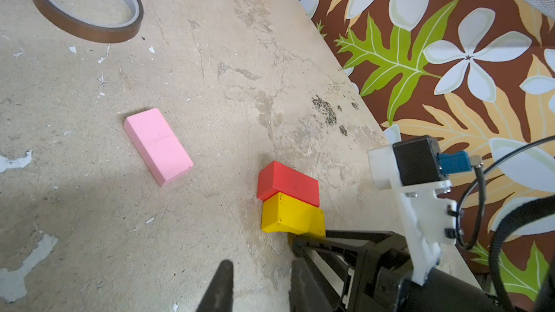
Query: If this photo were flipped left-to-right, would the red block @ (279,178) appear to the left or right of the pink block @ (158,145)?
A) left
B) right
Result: A) left
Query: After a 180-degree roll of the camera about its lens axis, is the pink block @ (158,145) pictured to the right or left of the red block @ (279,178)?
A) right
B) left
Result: A) right
